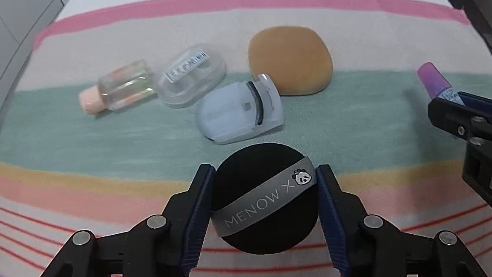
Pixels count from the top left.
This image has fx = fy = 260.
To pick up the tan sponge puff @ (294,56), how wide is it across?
About 2.5 in.
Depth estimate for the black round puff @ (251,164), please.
About 4.7 in.
